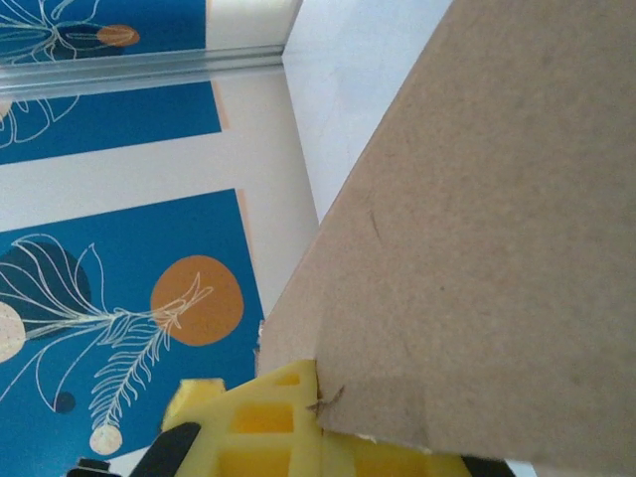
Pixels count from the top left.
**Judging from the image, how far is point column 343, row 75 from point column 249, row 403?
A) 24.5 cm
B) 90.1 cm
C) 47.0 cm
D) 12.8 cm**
C) 47.0 cm

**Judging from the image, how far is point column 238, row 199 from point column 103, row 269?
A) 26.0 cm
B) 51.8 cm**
A) 26.0 cm

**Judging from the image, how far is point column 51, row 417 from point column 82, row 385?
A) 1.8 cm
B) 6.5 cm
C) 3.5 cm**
B) 6.5 cm

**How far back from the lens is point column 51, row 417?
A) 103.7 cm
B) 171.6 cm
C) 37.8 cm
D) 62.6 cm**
D) 62.6 cm

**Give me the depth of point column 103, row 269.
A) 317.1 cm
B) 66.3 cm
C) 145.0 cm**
B) 66.3 cm

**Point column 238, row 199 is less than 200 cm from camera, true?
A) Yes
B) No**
A) Yes

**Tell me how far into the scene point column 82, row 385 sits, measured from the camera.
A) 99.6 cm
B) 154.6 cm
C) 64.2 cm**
C) 64.2 cm

